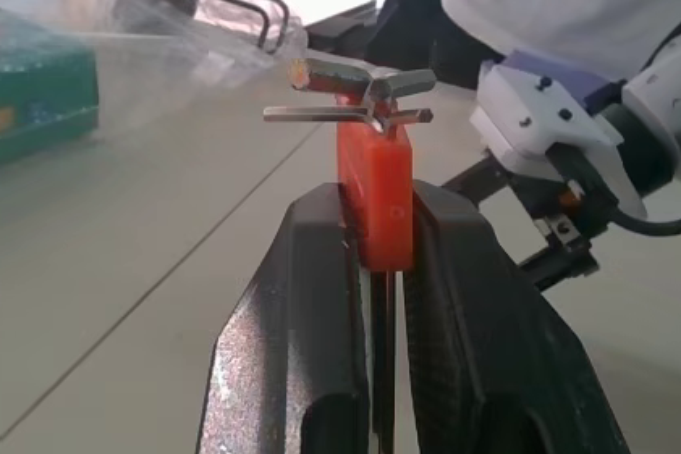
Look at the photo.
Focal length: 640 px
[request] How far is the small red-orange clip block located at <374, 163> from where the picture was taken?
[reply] The depth is 8.2 cm.
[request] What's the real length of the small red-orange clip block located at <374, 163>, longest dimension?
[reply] My estimate is 1.8 cm.
